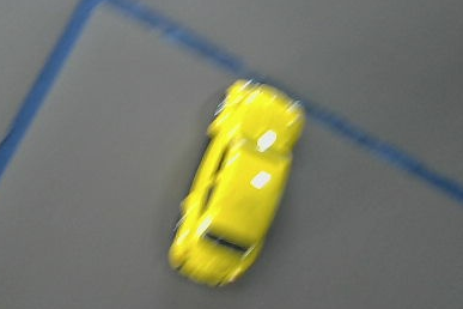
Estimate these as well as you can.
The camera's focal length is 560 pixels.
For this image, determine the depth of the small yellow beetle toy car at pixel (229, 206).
~29.0 centimeters
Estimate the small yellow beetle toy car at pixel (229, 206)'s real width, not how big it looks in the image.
~4.8 centimeters
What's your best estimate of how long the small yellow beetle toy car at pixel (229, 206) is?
~11.5 centimeters
